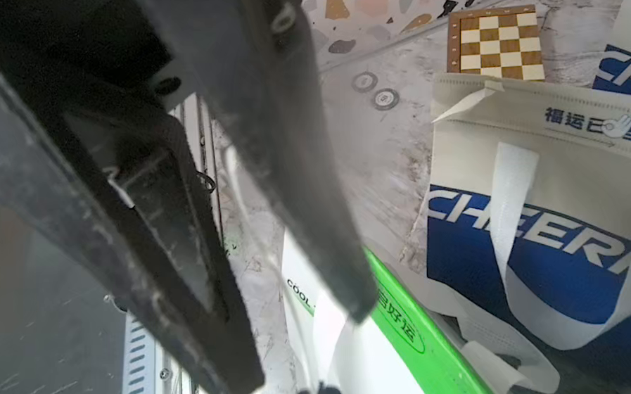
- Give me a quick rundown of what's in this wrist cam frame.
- Dark gripper fingers fill the left side, over a pale, marbled-looking surface. A blue-and-white bag with a white strap is on the right, with part of another blue item at the edge, and a white and bright green item sits at the bottom. Near the top there are two small grey discs and a brown-and-cream checkered square.
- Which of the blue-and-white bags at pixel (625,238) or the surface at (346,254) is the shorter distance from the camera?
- The surface at (346,254) is closer.
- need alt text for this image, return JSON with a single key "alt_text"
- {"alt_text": "Wrist camera view of dark gripper fingers above a pale surface with a blue-and-white bag, a white and green item, two small grey discs and a checkered square."}
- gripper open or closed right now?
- The gripper is open, with a clear gap between its two dark fingers.
